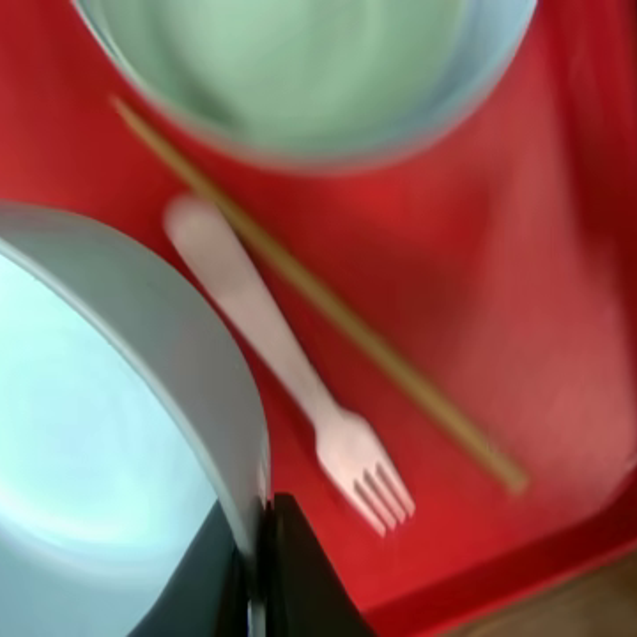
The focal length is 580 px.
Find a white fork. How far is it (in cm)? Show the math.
Pixel: (356, 462)
Opposite edges: (179, 198), (397, 523)
Size in the image = √((397 - 179)² + (523 - 198)²) = 391 px
True size ≈ 16.9 cm
Depth = focal length · true size / size in the image = 580 · 16.9 / 391 = 25.1 cm
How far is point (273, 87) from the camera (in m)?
0.219
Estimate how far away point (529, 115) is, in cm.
24.3
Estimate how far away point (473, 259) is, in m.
0.247
